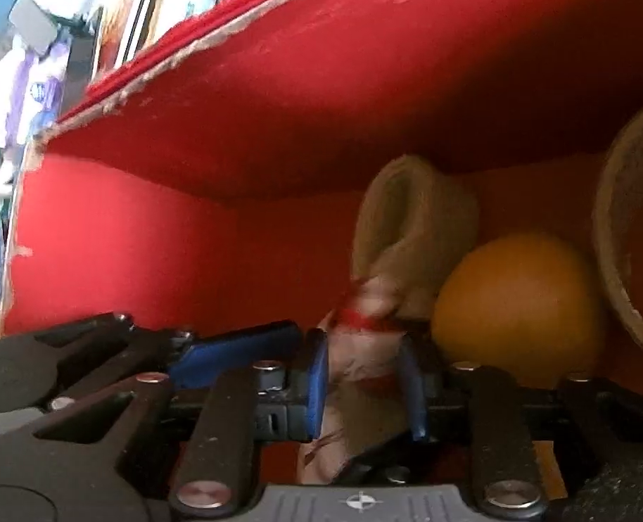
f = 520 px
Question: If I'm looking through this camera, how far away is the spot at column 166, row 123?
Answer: 180 millimeters

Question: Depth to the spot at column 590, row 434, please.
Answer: 67 millimeters

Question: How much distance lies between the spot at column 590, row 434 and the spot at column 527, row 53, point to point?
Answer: 96 millimeters

